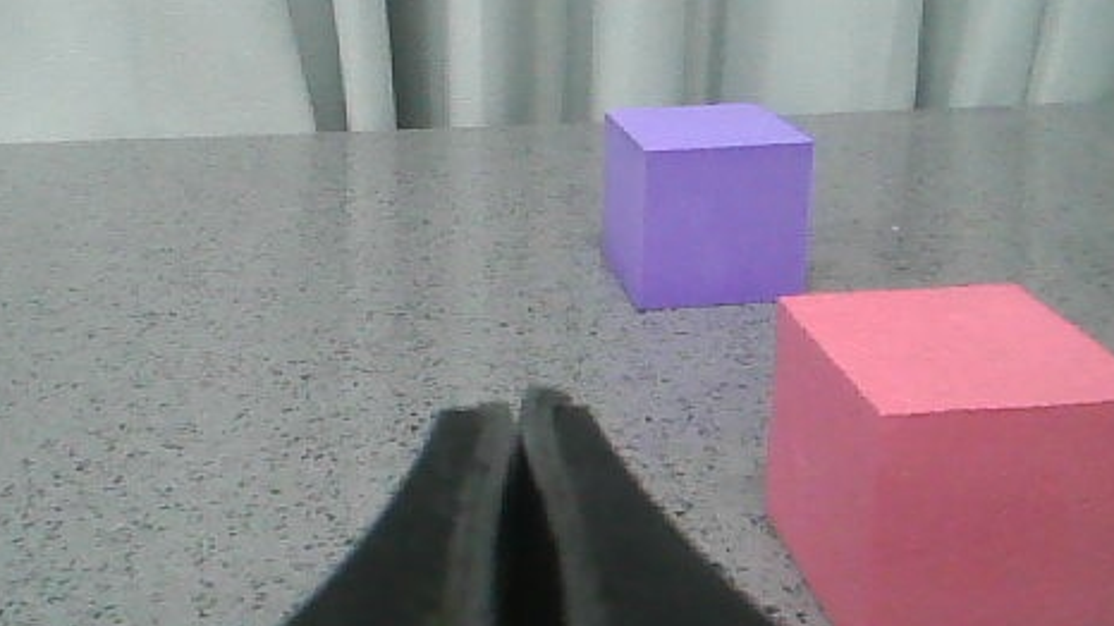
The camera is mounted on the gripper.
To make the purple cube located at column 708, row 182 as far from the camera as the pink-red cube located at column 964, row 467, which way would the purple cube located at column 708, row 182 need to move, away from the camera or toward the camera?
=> toward the camera
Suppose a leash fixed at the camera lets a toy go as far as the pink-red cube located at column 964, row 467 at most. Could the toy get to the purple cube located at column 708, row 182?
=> no
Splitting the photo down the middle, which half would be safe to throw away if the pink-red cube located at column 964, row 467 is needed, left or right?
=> left
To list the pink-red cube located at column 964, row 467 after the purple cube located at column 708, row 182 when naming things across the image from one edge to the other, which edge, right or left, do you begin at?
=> left
